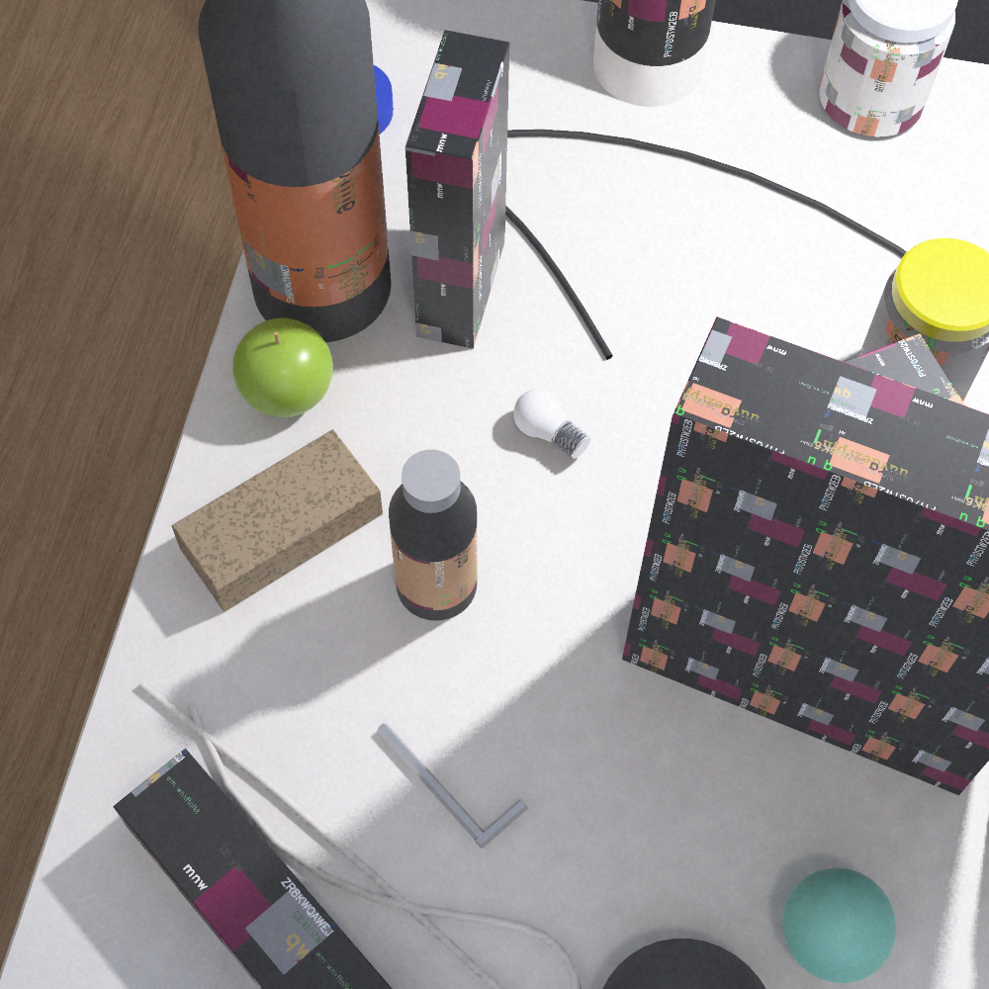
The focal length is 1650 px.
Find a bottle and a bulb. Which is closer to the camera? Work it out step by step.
Bottle: at (433, 537), depth ≈ 85.8 cm
Bulb: at (549, 421), depth ≈ 97.9 cm
Compare the depths: 85.8 < 97.9
Closer to the camera: bottle
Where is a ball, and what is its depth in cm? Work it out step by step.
Location: (839, 925)
Edges: (782, 925), (895, 925)
Size in the image = 895 - 782 = 113 px
Physical size ≈ 5.5 cm
Depth = focal length * physical size / size in the image = 1650 * 5.5 / 113 = 80.3 cm
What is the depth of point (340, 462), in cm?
95.7
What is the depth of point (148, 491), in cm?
182.2
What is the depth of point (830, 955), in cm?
81.4
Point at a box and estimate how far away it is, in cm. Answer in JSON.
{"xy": [458, 186], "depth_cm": 89.0}
